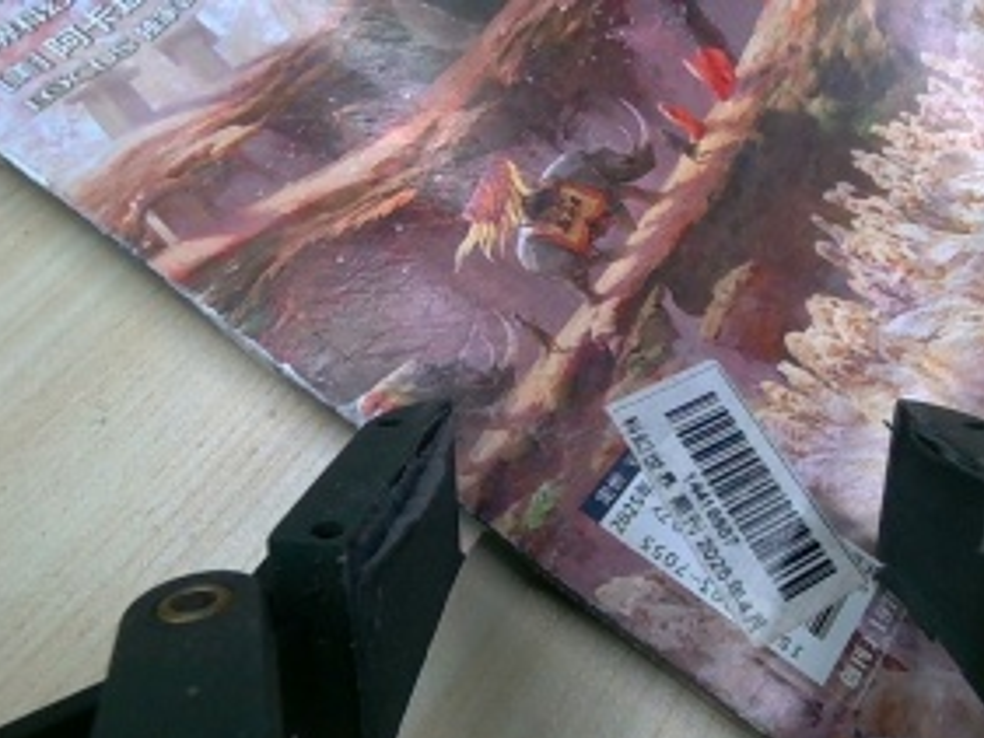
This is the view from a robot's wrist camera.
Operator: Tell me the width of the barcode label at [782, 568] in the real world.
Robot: ~0.018 m
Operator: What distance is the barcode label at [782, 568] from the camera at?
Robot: ~0.110 m
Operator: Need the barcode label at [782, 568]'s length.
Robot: ~0.040 m
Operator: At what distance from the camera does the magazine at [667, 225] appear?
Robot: ~0.130 m
